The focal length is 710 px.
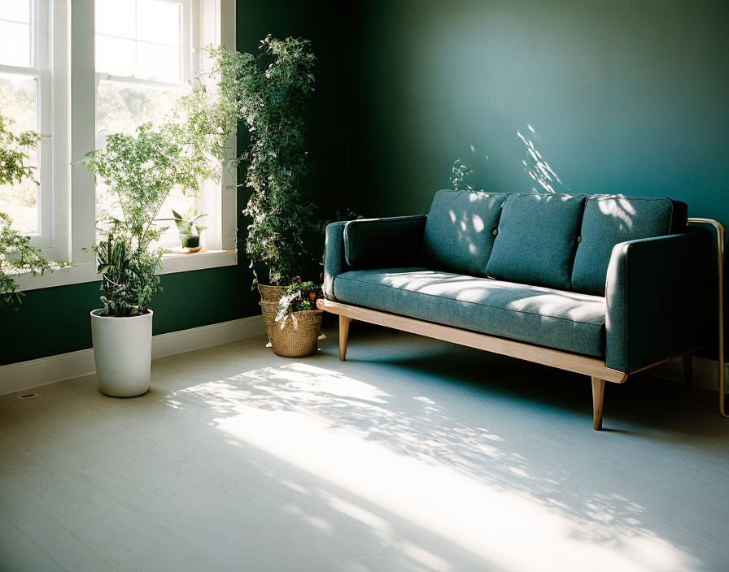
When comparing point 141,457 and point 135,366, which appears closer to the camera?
point 141,457

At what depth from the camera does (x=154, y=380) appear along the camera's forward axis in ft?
11.8

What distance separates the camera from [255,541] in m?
2.06

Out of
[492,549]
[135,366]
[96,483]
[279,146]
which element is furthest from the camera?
[279,146]

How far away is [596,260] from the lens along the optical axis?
3.40 m

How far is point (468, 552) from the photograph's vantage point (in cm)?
201

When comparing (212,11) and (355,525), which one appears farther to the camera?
(212,11)

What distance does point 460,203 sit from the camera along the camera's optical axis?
4.11m

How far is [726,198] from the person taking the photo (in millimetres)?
3424

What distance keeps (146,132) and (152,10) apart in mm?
1058

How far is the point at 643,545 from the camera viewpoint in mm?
2068

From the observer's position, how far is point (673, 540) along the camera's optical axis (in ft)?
6.88

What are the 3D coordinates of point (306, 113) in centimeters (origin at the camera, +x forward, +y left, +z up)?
(472, 39, 116)

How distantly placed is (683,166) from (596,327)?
48.3 inches

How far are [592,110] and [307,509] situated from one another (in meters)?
2.72

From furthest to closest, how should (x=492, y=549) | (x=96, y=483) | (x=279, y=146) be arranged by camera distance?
(x=279, y=146) > (x=96, y=483) > (x=492, y=549)

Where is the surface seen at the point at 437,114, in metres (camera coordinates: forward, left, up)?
(4.57, -0.47, 1.11)

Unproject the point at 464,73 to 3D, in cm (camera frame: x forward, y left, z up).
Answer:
(440, -63, 133)

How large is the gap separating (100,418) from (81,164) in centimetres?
132

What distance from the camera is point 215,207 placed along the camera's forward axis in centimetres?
432

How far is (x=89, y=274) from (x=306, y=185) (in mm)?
1654

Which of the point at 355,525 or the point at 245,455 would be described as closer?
the point at 355,525

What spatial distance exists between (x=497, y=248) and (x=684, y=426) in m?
1.32
